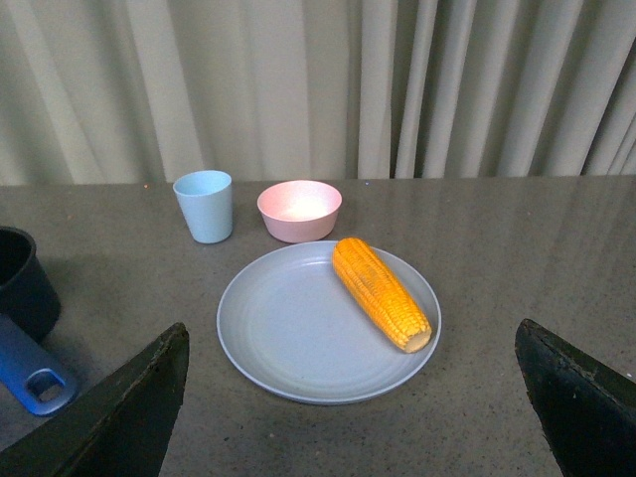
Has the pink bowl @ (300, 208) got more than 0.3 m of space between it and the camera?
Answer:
yes
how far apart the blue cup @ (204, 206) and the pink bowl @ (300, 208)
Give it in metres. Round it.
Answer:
~0.16 m
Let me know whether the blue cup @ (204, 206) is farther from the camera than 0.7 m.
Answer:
no
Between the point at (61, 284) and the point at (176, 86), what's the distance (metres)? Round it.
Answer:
~0.34 m
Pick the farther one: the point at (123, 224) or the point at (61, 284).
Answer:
the point at (123, 224)
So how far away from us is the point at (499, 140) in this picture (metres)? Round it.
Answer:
~0.72 m
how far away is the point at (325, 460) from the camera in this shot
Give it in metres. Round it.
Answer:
~0.30 m
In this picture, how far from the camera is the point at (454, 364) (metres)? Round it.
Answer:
~0.38 m
